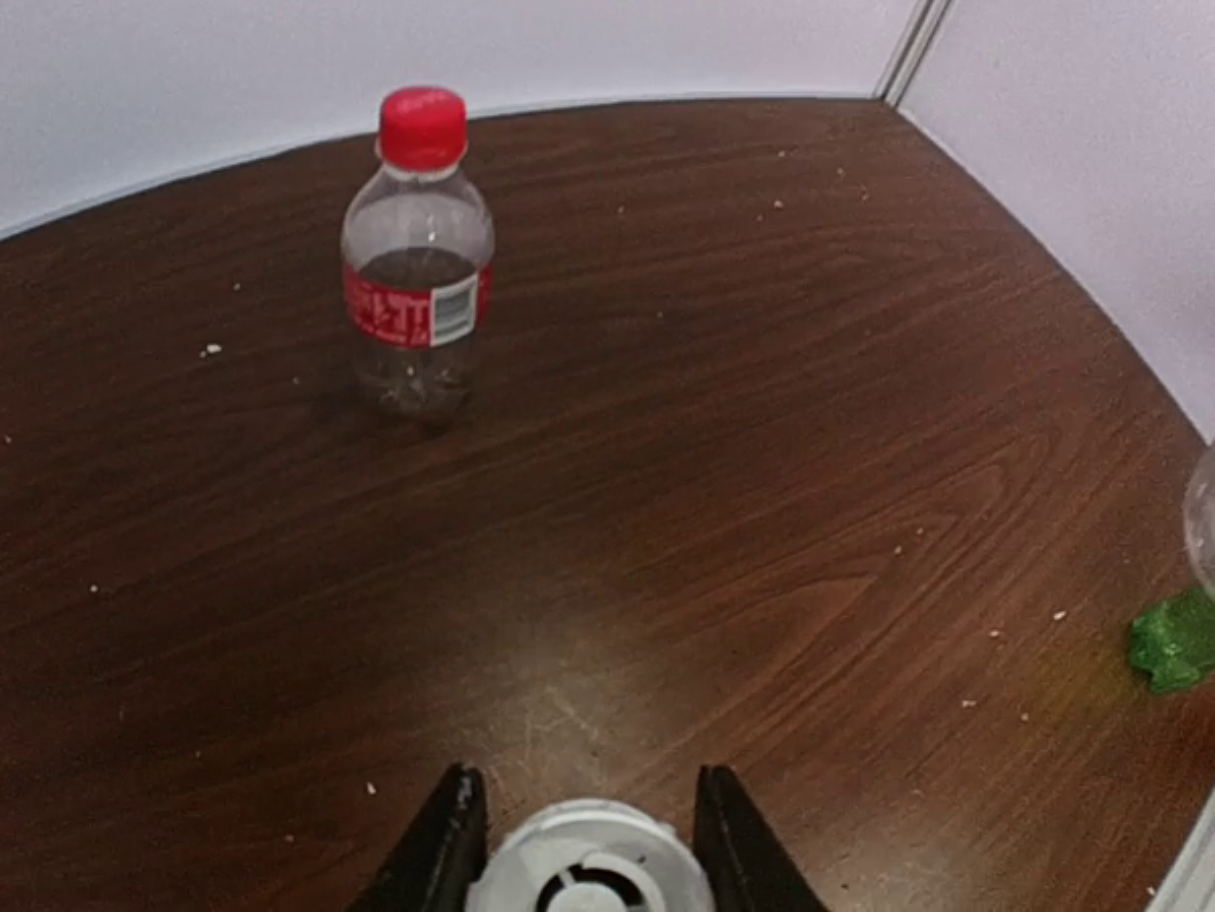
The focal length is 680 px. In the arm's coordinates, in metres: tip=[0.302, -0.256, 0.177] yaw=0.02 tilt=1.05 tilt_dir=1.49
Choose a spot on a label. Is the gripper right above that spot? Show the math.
Label: pixel (405, 317)
Going straight down, the gripper lands at: (590, 799)
Gap right in the image ~ -0.059 m
Gap up in the image ~ 0.175 m
Image right, in the arm's axes = (cos(yaw), sin(yaw)) = (cos(0.02), sin(0.02)) = (1.000, 0.020)
Image up, in the arm's axes = (-sin(yaw), cos(yaw)) = (-0.020, 1.000)
Move = gap right * image right + gap up * image up = -0.059 * (1.000, 0.020) + 0.175 * (-0.020, 1.000) = (-0.062, 0.174) m
New position = tip + move = (0.302, -0.256) + (-0.062, 0.174) = (0.240, -0.082) m
Distance to move = sqrt((-0.062)**2 + 0.174**2) = 0.185 m
Lined up (within 0.02 m)? 0.185 >= 0.02, so no
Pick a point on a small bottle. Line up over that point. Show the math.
Small bottle: pixel (417, 226)
Going straight down, the gripper lands at: (590, 799)
Gap right in the image ~ -0.055 m
Gap up in the image ~ 0.187 m
Image right, in the arm's axes = (cos(yaw), sin(yaw)) = (cos(0.02), sin(0.02)) = (1.000, 0.020)
Image up, in the arm's axes = (-sin(yaw), cos(yaw)) = (-0.020, 1.000)
Move = gap right * image right + gap up * image up = -0.055 * (1.000, 0.020) + 0.187 * (-0.020, 1.000) = (-0.059, 0.186) m
New position = tip + move = (0.302, -0.256) + (-0.059, 0.186) = (0.243, -0.070) m
Distance to move = sqrt((-0.059)**2 + 0.186**2) = 0.195 m
Lined up already (within 0.02 m)? 0.195 >= 0.02, so no
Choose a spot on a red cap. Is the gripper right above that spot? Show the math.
Red cap: pixel (423, 118)
Going straight down, the gripper lands at: (590, 799)
Gap right in the image ~ -0.055 m
Gap up in the image ~ 0.194 m
Image right, in the arm's axes = (cos(yaw), sin(yaw)) = (cos(0.02), sin(0.02)) = (1.000, 0.020)
Image up, in the arm's axes = (-sin(yaw), cos(yaw)) = (-0.020, 1.000)
Move = gap right * image right + gap up * image up = -0.055 * (1.000, 0.020) + 0.194 * (-0.020, 1.000) = (-0.059, 0.193) m
New position = tip + move = (0.302, -0.256) + (-0.059, 0.193) = (0.243, -0.063) m
Distance to move = sqrt((-0.059)**2 + 0.193**2) = 0.202 m
Lined up (within 0.02 m)? 0.202 >= 0.02, so no
